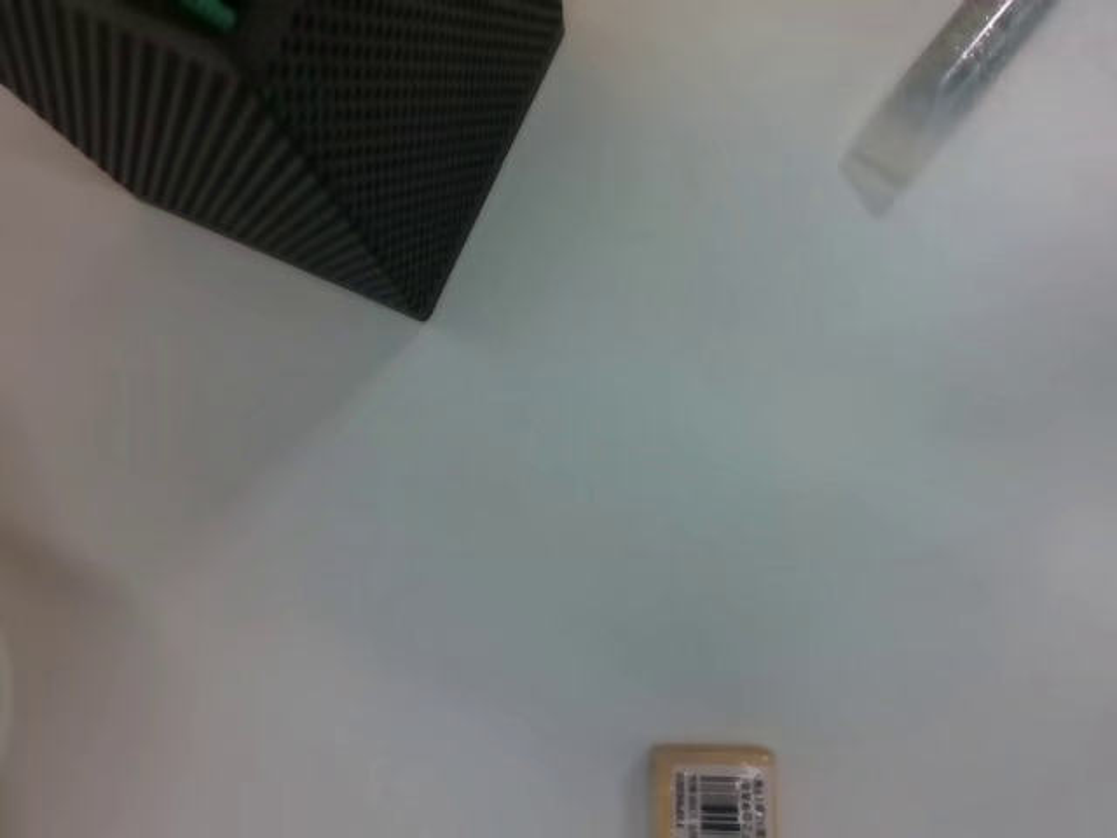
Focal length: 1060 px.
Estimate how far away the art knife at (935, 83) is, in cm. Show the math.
Physical span ≈ 1.5 cm
Endpoints: (912, 65), (969, 111)
Span in the image = √((969 − 912)² + (111 − 65)²) = 73 px
Distance = focal length × physical span / span in the image = 1060 × 1.5 / 73 = 21.8 cm
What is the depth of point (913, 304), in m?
0.21
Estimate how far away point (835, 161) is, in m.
0.22
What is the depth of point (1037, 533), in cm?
20.3
